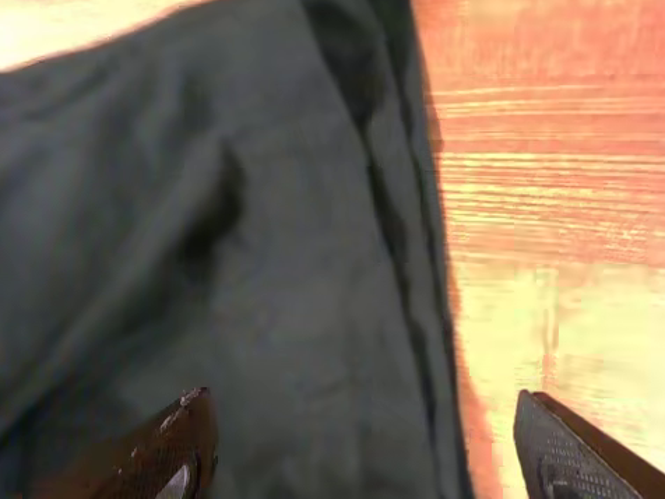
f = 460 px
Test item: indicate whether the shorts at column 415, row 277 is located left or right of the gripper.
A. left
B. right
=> B
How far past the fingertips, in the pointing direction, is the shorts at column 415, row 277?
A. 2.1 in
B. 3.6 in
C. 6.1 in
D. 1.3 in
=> B
